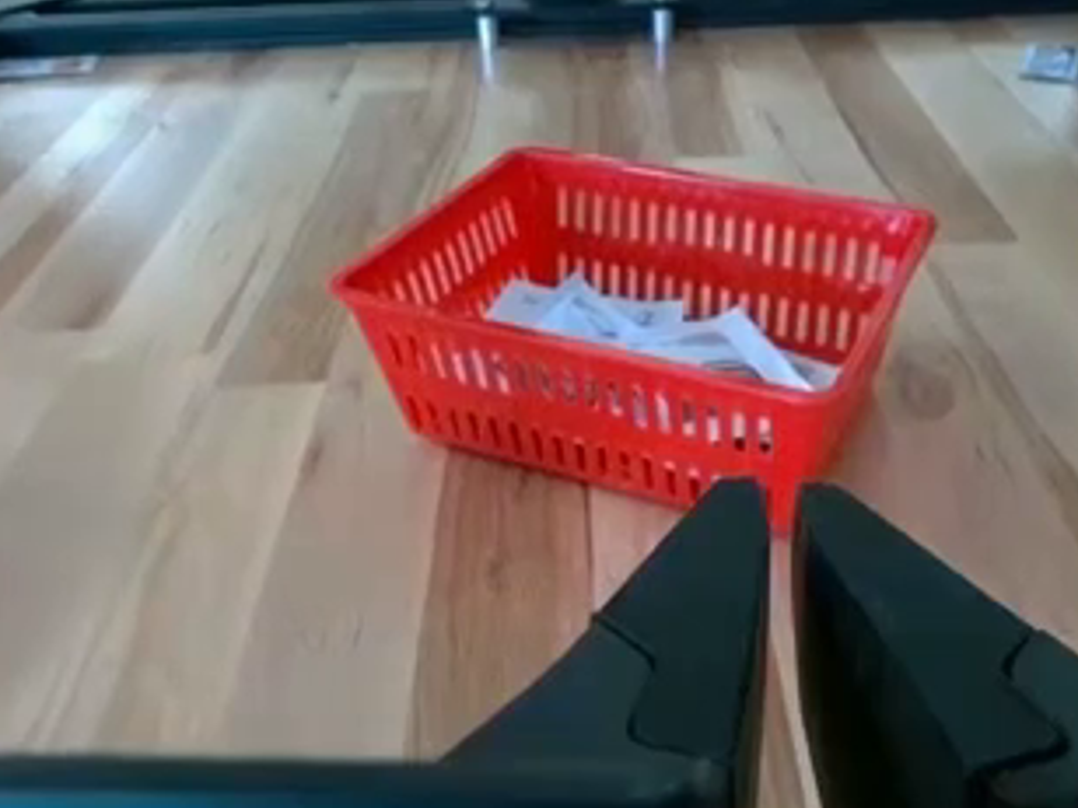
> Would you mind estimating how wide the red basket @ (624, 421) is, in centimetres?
I'd estimate 15.4 cm.
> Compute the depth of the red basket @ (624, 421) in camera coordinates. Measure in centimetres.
About 30.4 cm from the camera.
